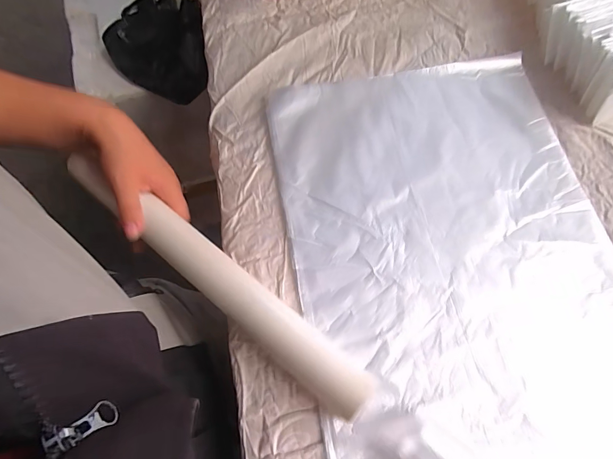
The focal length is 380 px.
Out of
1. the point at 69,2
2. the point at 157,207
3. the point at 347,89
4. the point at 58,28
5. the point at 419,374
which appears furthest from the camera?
the point at 58,28

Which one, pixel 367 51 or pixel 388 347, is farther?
pixel 367 51

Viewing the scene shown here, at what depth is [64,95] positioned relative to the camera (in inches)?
12.93

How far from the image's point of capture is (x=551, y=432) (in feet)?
1.00

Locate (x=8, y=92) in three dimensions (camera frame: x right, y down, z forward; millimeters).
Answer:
(-250, -115, 316)

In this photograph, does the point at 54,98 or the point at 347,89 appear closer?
the point at 54,98

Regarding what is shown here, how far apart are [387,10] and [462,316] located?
38.7 centimetres

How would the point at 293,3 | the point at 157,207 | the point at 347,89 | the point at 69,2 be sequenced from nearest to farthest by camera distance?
the point at 157,207, the point at 347,89, the point at 293,3, the point at 69,2

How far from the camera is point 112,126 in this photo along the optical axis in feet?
1.11

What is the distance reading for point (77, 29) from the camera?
66.7 centimetres

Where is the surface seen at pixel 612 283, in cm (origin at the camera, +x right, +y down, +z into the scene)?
(28.2, 5.0, 34.6)

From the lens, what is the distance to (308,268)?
1.172 feet

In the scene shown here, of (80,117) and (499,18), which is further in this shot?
(499,18)

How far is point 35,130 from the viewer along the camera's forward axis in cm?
33.2

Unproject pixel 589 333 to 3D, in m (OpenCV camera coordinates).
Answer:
(0.252, 0.093, 0.335)

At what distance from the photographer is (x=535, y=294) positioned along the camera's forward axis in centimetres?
34.7

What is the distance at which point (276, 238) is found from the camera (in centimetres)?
37.0

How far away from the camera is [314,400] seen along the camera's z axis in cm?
31.5

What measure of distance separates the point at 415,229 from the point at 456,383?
0.14 metres

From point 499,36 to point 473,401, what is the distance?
0.42 m

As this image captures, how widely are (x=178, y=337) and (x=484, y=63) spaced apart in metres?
0.45

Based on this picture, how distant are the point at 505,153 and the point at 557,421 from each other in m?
0.26

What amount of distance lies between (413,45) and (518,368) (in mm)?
371
